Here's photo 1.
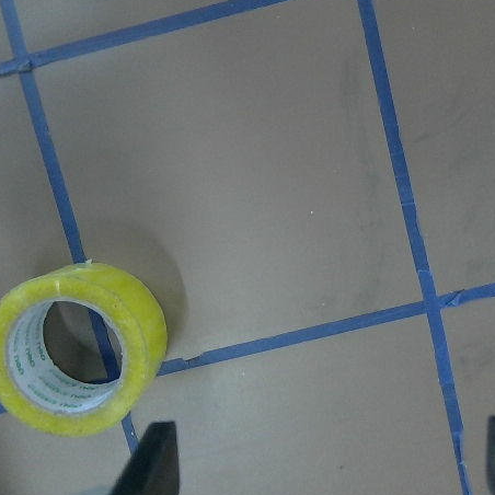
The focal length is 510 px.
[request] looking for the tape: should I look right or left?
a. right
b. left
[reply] b
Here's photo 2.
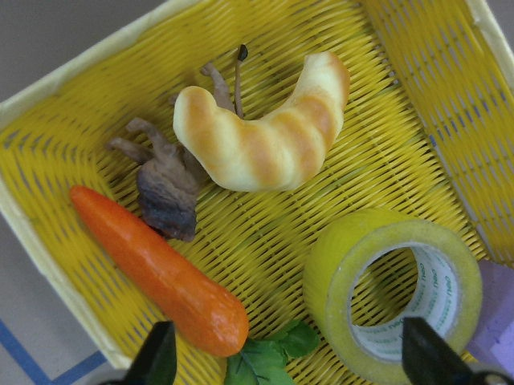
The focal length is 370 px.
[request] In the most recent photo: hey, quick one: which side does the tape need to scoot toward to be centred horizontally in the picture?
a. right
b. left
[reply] b
